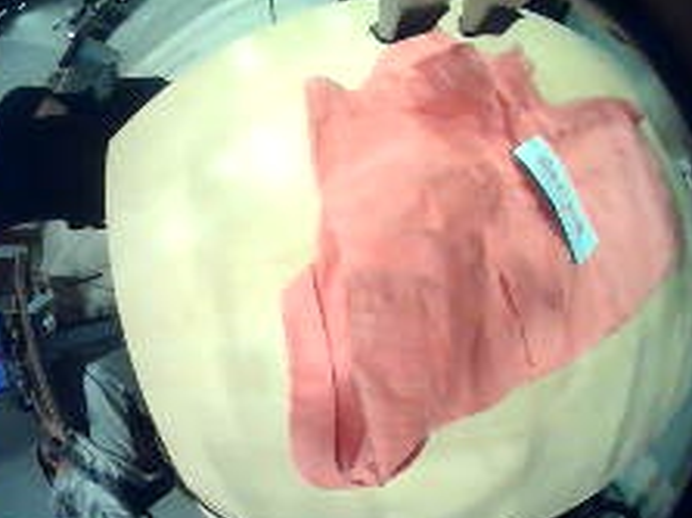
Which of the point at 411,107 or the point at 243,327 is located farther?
the point at 243,327

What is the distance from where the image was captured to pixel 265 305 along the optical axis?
8.06 inches

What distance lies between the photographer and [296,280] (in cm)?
18.2

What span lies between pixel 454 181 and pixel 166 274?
11.81 inches

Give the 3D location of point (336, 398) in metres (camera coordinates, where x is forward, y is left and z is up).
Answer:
(0.149, 0.004, -0.101)

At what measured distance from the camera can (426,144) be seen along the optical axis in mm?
159

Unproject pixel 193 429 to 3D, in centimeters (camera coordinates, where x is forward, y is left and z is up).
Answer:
(21.3, 20.0, -22.4)

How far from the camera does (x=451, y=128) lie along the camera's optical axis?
0.16 metres

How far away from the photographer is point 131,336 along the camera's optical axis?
236mm

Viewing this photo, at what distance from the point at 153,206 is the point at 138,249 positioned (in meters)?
0.06

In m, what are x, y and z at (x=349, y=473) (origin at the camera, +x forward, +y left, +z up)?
(0.086, -0.006, -0.106)

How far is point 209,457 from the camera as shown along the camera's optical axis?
20.8cm

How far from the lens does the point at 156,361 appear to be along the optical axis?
0.23 meters

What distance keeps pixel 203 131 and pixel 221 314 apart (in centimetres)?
21.4

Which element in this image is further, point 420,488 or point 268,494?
point 268,494

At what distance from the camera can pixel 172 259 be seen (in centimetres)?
22.5

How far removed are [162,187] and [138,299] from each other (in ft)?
0.51

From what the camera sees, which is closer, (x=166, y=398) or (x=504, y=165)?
(x=504, y=165)

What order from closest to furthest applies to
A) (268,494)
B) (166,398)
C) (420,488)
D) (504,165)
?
1. (504,165)
2. (420,488)
3. (268,494)
4. (166,398)

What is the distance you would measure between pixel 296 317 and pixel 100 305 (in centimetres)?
210.5

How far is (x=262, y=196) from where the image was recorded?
21.0 cm

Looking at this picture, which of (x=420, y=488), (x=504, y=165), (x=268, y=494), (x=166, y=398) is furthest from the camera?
(x=166, y=398)

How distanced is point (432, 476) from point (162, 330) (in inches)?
14.20
